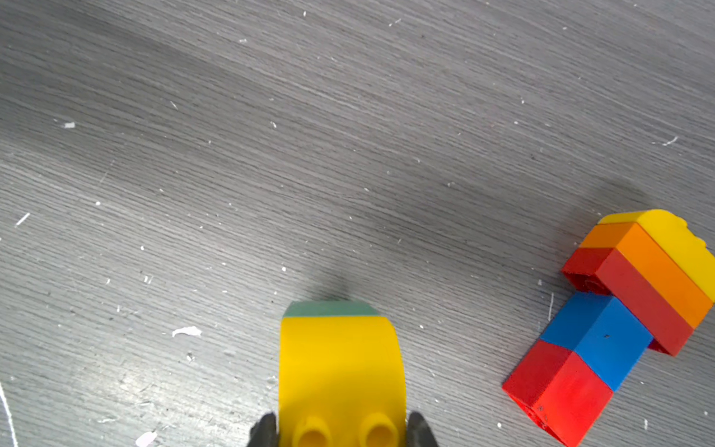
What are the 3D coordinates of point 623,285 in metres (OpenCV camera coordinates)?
(0.145, 0.032, 0.211)

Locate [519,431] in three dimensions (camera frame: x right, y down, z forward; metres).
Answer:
(0.099, 0.118, 0.234)

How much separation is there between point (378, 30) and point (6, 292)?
0.263m

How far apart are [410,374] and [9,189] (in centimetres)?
25.5

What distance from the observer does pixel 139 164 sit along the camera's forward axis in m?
0.220

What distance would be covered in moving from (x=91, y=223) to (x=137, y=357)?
0.077 metres

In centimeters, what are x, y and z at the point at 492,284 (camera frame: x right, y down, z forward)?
(8.3, 3.5, 23.7)

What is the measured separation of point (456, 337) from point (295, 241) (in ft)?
0.369

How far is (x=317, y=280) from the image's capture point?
0.226 m

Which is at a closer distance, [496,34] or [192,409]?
[192,409]

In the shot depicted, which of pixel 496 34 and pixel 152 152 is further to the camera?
pixel 496 34

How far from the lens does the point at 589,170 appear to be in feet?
0.815

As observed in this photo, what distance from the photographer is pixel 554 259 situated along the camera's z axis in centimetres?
24.1

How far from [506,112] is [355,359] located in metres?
0.201

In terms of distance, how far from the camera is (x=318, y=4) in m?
0.236

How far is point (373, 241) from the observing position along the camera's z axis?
23.1 cm

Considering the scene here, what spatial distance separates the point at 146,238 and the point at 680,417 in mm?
346

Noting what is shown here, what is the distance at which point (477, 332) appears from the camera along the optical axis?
23.5 centimetres

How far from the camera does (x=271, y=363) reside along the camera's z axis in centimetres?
22.1

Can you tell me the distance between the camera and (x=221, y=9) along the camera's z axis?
230mm
